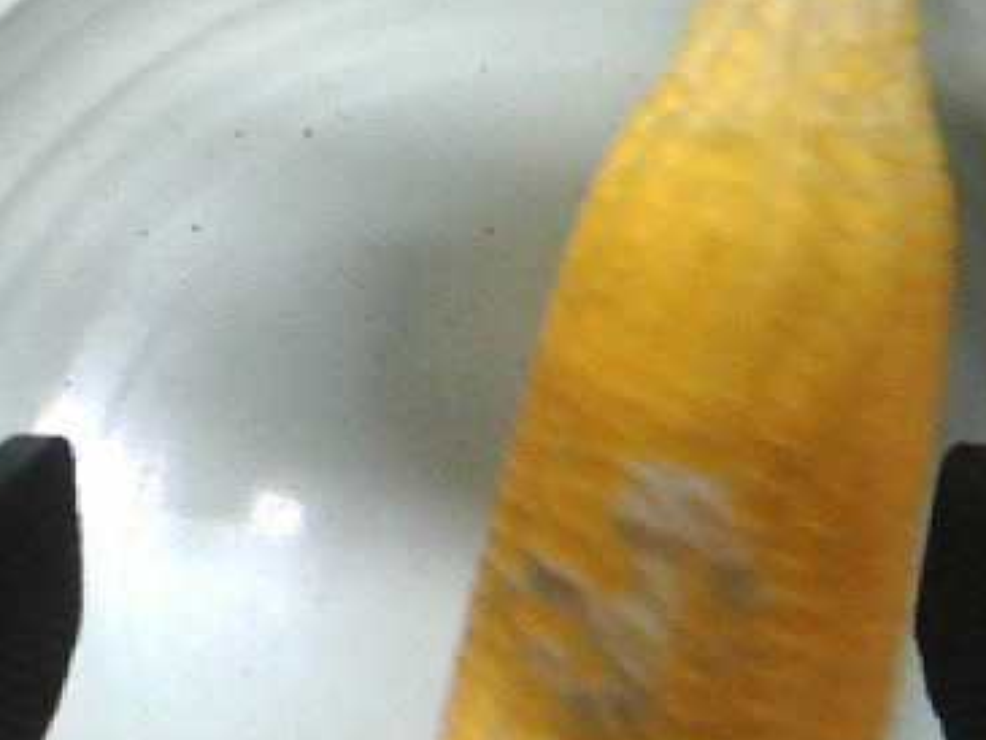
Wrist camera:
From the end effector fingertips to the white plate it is 7.9 cm.
